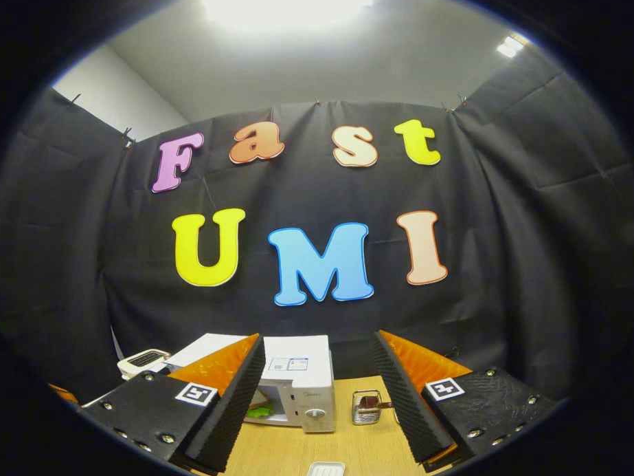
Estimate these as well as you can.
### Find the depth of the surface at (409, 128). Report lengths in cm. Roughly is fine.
84 cm

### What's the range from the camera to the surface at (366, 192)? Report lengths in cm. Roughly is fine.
78 cm

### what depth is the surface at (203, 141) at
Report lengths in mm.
789 mm

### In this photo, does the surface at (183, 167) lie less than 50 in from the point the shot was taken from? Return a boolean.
true

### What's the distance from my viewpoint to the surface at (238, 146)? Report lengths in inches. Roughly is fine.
31 in

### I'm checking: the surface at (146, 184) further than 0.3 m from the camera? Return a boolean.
true

